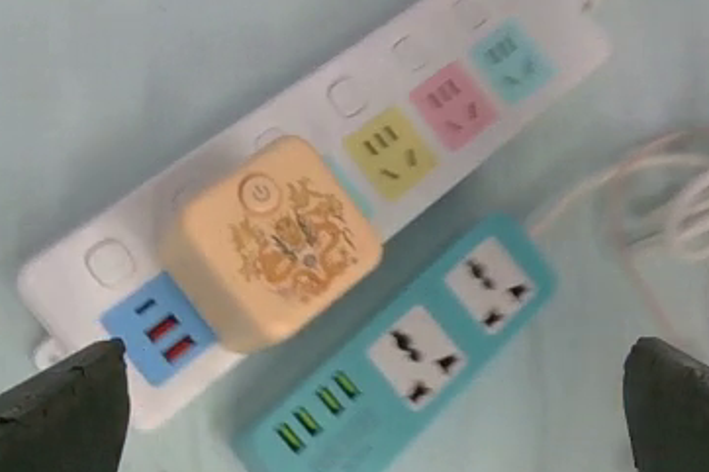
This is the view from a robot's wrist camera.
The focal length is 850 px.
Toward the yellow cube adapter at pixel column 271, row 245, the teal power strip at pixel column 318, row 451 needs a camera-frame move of 1.2 cm to the left, 8.0 cm up and 5.0 cm back.
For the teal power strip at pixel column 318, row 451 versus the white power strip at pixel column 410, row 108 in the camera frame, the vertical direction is down.
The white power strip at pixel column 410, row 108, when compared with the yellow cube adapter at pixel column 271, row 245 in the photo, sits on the right.
